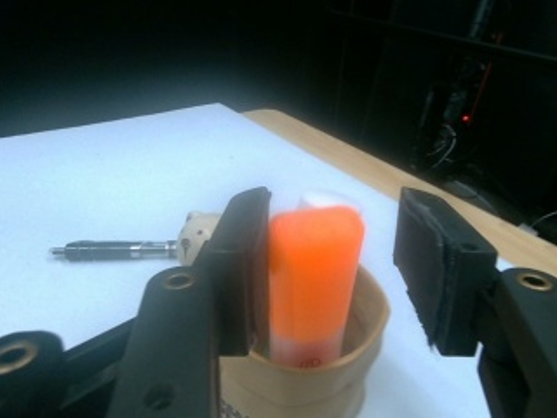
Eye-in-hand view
The distance between the camera and the cup at (310, 373) comes out to 0.118 m.
The distance between the camera and the orange marker at (314, 269) comes out to 0.092 m.
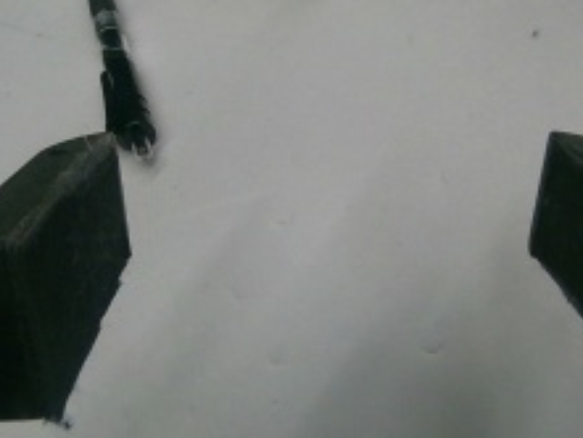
The distance between the camera and the black pen at (117, 75) comes out to 0.211 m.
The distance between the camera and the point at (460, 154) comes out to 0.155 m.
